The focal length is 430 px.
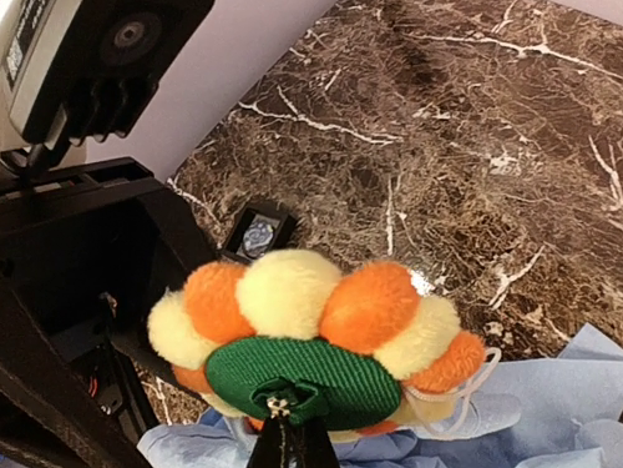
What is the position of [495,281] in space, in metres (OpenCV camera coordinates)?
(0.159, 0.042, 0.345)

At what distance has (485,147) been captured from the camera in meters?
0.400

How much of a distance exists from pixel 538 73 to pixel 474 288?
251 millimetres

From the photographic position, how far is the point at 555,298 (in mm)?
313

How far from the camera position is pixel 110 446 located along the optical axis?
78 millimetres

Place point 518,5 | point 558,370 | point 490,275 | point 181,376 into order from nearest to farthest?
1. point 181,376
2. point 558,370
3. point 490,275
4. point 518,5

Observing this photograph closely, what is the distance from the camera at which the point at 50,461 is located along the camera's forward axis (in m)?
0.087

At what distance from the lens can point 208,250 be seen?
0.437 feet

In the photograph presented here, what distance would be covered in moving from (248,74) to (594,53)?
497 millimetres

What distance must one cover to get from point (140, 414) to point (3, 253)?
17.66 inches

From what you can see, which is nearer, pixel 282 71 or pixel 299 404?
pixel 299 404

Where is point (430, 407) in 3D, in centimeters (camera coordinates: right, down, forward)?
(2.5, 3.7, 8.3)

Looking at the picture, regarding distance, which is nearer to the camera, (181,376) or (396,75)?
(181,376)

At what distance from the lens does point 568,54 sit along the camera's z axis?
38.9cm

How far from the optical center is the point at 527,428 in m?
0.269

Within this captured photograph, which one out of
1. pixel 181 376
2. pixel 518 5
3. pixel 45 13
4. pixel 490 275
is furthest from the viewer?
pixel 518 5

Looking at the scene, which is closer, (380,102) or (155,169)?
(380,102)

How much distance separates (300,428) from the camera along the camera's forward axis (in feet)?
0.279

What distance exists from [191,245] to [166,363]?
0.047 meters

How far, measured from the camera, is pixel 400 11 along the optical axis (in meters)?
0.546

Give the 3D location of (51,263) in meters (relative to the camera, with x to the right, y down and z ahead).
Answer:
(-0.075, 0.010, 0.108)

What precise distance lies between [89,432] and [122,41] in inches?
3.35

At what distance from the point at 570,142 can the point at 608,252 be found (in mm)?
116
